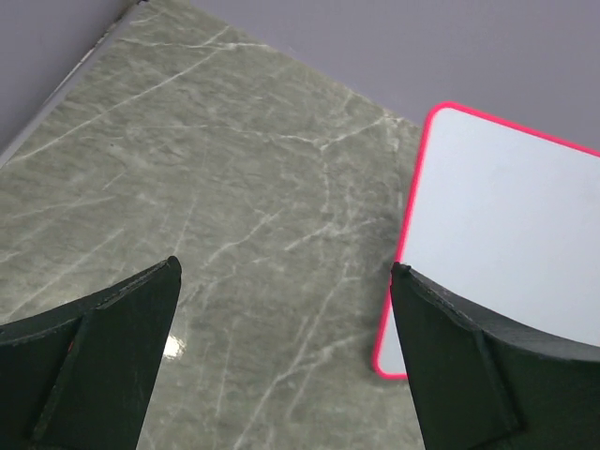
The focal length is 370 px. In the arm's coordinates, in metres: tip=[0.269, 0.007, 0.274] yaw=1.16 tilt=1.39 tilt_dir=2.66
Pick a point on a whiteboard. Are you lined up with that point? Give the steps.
Whiteboard: at (501, 227)
Where the gripper would land if it went straight down: (190, 359)
Gap right in the picture ≈ 0.313 m
Gap up in the picture ≈ 0.152 m
Picture right, in the arm's axes = (cos(yaw), sin(yaw)) = (cos(1.16), sin(1.16)) = (0.399, 0.917)
Picture up, in the arm's axes = (-sin(yaw), cos(yaw)) = (-0.917, 0.399)
Move = gap right × picture right + gap up × picture up = 0.313 × (0.399, 0.917) + 0.152 × (-0.917, 0.399) = (-0.014, 0.348) m
Goal = tip + move = (0.269, 0.007) + (-0.014, 0.348) = (0.255, 0.355) m
Length of the move = √((-0.014)² + 0.348²) = 0.348 m
Lined up (within 0.02 m)? 0.348 ≥ 0.02, so no
